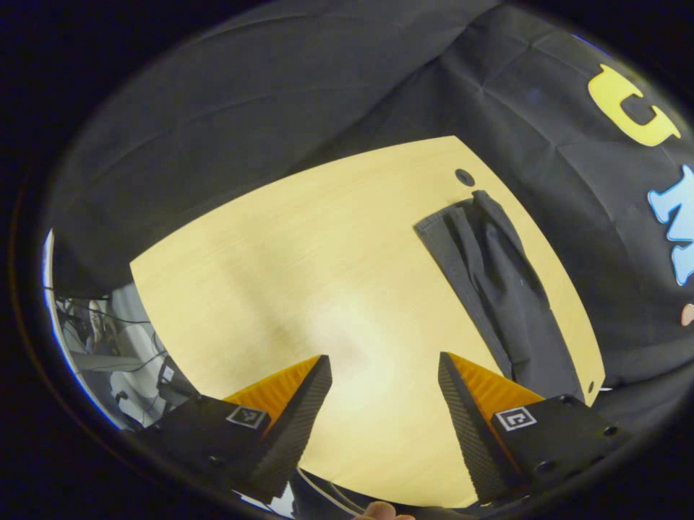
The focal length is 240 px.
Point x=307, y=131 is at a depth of 84.1 cm.
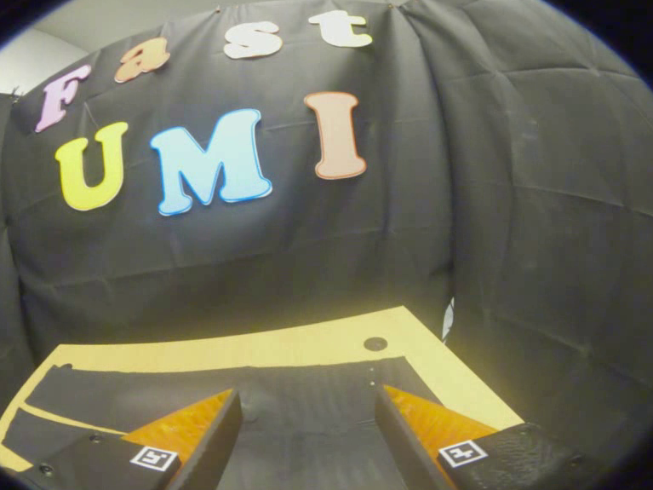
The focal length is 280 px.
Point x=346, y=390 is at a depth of 37.7 cm.
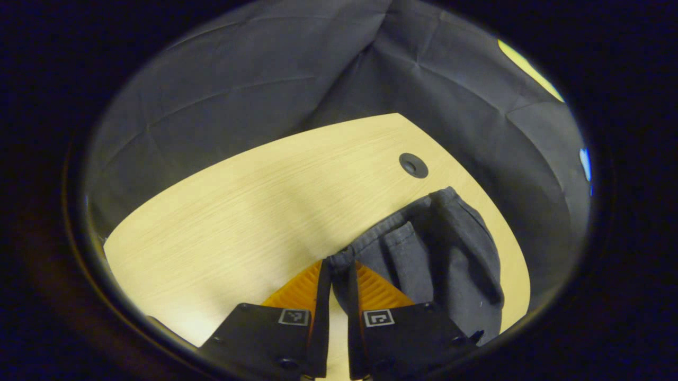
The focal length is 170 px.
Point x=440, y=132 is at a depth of 51.1 cm.
